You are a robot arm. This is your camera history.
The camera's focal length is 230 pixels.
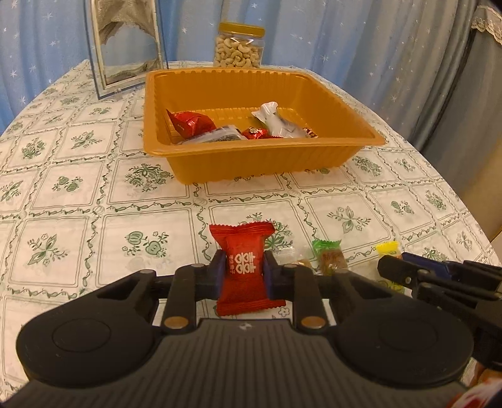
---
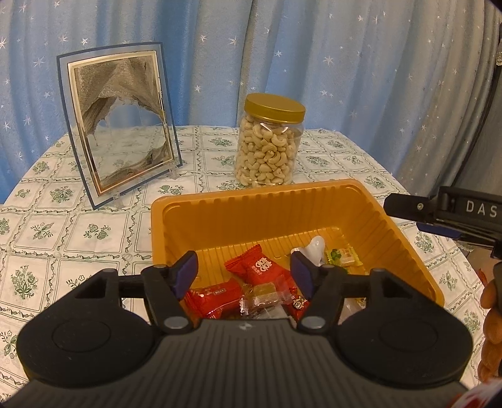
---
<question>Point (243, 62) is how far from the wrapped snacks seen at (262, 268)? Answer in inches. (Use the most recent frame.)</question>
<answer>19.9 inches</answer>
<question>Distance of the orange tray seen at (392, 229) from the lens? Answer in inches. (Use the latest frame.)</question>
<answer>9.5 inches</answer>
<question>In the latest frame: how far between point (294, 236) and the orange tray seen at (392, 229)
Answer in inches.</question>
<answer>5.1 inches</answer>
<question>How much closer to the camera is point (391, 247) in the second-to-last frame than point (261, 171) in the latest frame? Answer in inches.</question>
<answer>7.5 inches</answer>
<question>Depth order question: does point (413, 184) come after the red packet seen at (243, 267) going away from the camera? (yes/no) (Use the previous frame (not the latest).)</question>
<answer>yes</answer>
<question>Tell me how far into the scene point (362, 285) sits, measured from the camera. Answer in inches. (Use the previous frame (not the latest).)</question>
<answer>3.1 inches</answer>
